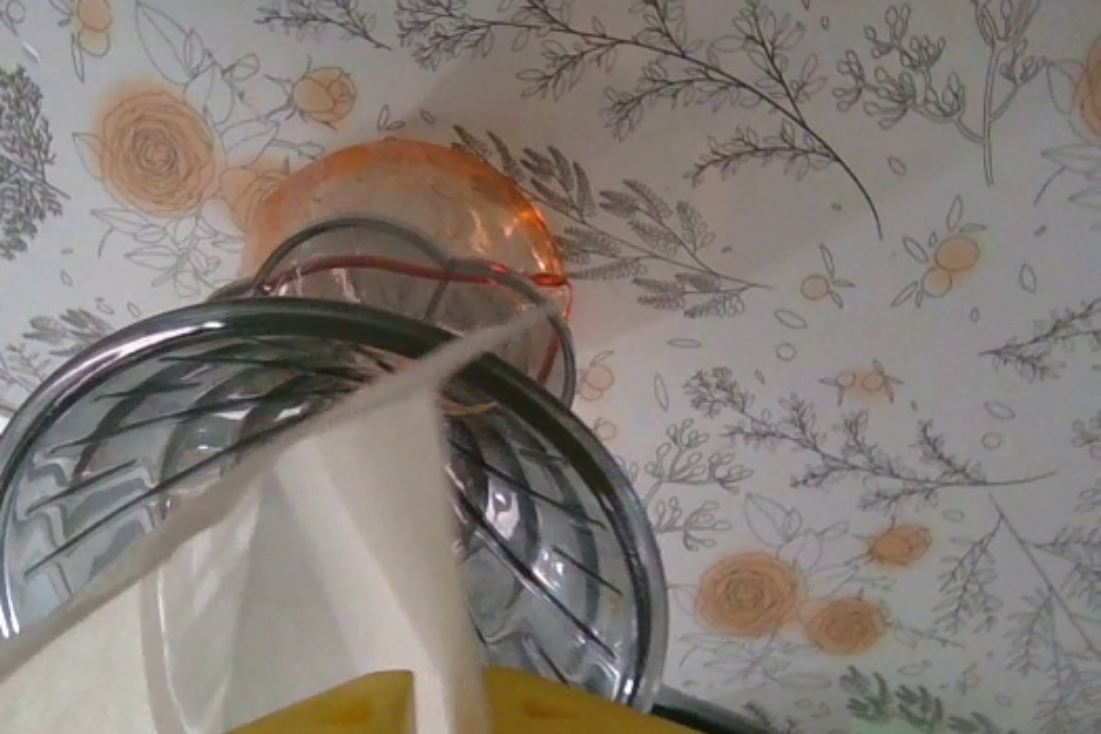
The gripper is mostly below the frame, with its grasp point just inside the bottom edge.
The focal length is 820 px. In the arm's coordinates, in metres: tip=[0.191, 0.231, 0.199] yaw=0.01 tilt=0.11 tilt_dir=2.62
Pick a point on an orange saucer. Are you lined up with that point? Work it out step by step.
Orange saucer: pixel (409, 196)
Spot straight below the gripper: (490, 287)
Gap right in the picture ≈ -0.026 m
Gap up in the picture ≈ 0.030 m
Picture right, in the arm's axes = (cos(yaw), sin(yaw)) = (cos(0.01), sin(0.01)) = (1.000, 0.010)
Picture up, in the arm's axes = (-sin(yaw), cos(yaw)) = (-0.010, 1.000)
Move = gap right · picture right + gap up · picture up = -0.026 · (1.000, 0.010) + 0.030 · (-0.010, 1.000) = (-0.026, 0.030) m
Goal = tip + move = (0.191, 0.231) + (-0.026, 0.030) = (0.165, 0.261) m
Distance to move = √((-0.026)² + 0.030²) = 0.040 m
Lined up (within 0.02 m)? 0.040 ≥ 0.02, so no
